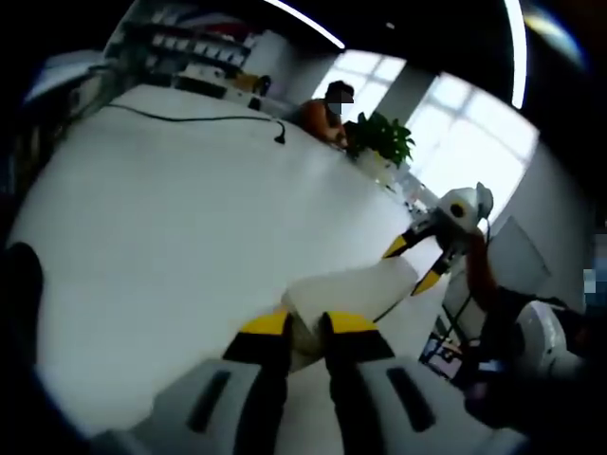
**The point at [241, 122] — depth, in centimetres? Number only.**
57.0

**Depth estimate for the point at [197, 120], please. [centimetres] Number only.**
39.4

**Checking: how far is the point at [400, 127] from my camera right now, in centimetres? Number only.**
90.7

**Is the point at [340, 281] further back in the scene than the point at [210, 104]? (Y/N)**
N

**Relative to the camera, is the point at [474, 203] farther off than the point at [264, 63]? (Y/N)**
N

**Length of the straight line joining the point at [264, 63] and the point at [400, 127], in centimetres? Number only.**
440.4

